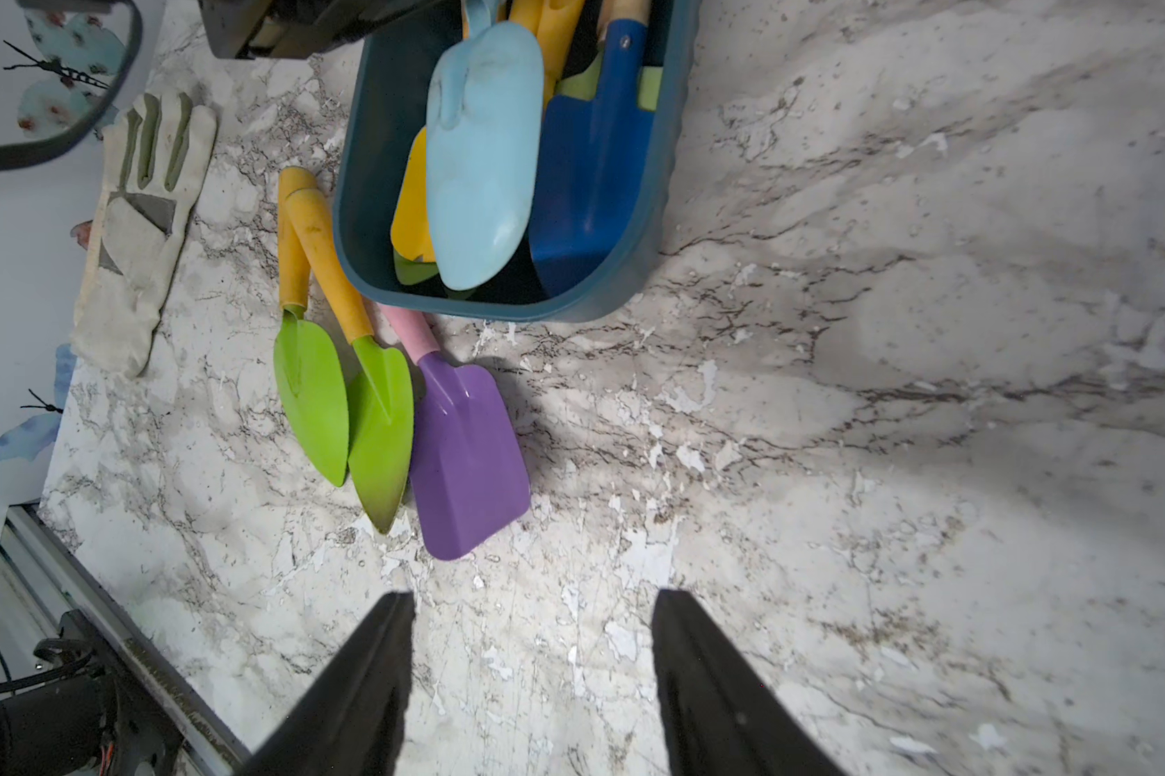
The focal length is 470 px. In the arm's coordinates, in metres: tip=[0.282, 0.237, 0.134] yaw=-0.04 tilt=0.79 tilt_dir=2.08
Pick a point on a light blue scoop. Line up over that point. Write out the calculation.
Light blue scoop: at (483, 104)
Spot straight below the gripper: (656, 532)
Error right in the picture ≈ -0.033 m
Error up in the picture ≈ 0.144 m
Picture right, in the arm's axes = (cos(yaw), sin(yaw)) = (cos(-0.04), sin(-0.04)) = (0.999, -0.040)
Picture up, in the arm's axes = (-sin(yaw), cos(yaw)) = (0.040, 0.999)
Move = error right × picture right + error up × picture up = -0.033 × (0.999, -0.040) + 0.144 × (0.040, 0.999) = (-0.027, 0.145) m
Goal = tip + move = (0.282, 0.237) + (-0.027, 0.145) = (0.255, 0.382) m
Distance to move = √((-0.027)² + 0.145²) = 0.147 m
Already lined up (within 0.02 m)? 0.147 ≥ 0.02, so no
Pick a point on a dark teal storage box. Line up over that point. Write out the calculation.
Dark teal storage box: at (367, 159)
Spot straight below the gripper: (656, 532)
Error right in the picture ≈ -0.129 m
Error up in the picture ≈ 0.172 m
Picture right, in the arm's axes = (cos(yaw), sin(yaw)) = (cos(-0.04), sin(-0.04)) = (0.999, -0.040)
Picture up, in the arm's axes = (-sin(yaw), cos(yaw)) = (0.040, 0.999)
Move = error right × picture right + error up × picture up = -0.129 × (0.999, -0.040) + 0.172 × (0.040, 0.999) = (-0.122, 0.177) m
Goal = tip + move = (0.282, 0.237) + (-0.122, 0.177) = (0.160, 0.414) m
Distance to move = √((-0.122)² + 0.177²) = 0.215 m
Already lined up (within 0.02 m)? 0.215 ≥ 0.02, so no
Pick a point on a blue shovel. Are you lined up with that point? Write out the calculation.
Blue shovel: at (594, 136)
Spot straight below the gripper: (656, 532)
Error right in the picture ≈ -0.015 m
Error up in the picture ≈ 0.167 m
Picture right, in the arm's axes = (cos(yaw), sin(yaw)) = (cos(-0.04), sin(-0.04)) = (0.999, -0.040)
Picture up, in the arm's axes = (-sin(yaw), cos(yaw)) = (0.040, 0.999)
Move = error right × picture right + error up × picture up = -0.015 × (0.999, -0.040) + 0.167 × (0.040, 0.999) = (-0.008, 0.167) m
Goal = tip + move = (0.282, 0.237) + (-0.008, 0.167) = (0.274, 0.404) m
Distance to move = √((-0.008)² + 0.167²) = 0.167 m
Lined up (within 0.02 m)? 0.167 ≥ 0.02, so no
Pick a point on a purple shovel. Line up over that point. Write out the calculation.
Purple shovel: at (469, 472)
Spot straight below the gripper: (656, 532)
Error right in the picture ≈ -0.095 m
Error up in the picture ≈ 0.022 m
Picture right, in the arm's axes = (cos(yaw), sin(yaw)) = (cos(-0.04), sin(-0.04)) = (0.999, -0.040)
Picture up, in the arm's axes = (-sin(yaw), cos(yaw)) = (0.040, 0.999)
Move = error right × picture right + error up × picture up = -0.095 × (0.999, -0.040) + 0.022 × (0.040, 0.999) = (-0.094, 0.026) m
Goal = tip + move = (0.282, 0.237) + (-0.094, 0.026) = (0.188, 0.263) m
Distance to move = √((-0.094)² + 0.026²) = 0.098 m
Already lined up (within 0.02 m)? 0.098 ≥ 0.02, so no
